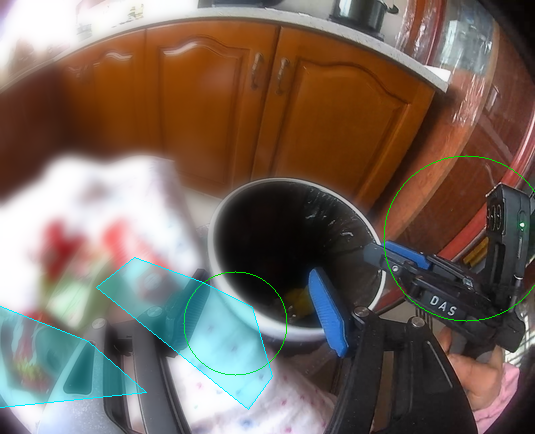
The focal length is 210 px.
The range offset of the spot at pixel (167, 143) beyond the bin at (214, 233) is 52.4 cm.
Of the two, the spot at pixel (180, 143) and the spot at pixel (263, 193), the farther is the spot at pixel (180, 143).
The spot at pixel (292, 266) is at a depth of 33.1 cm.
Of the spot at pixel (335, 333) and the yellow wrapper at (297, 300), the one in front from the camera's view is the spot at pixel (335, 333).
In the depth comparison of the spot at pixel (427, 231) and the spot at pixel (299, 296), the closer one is the spot at pixel (299, 296).
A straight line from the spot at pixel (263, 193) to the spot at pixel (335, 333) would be 21.0 cm long.
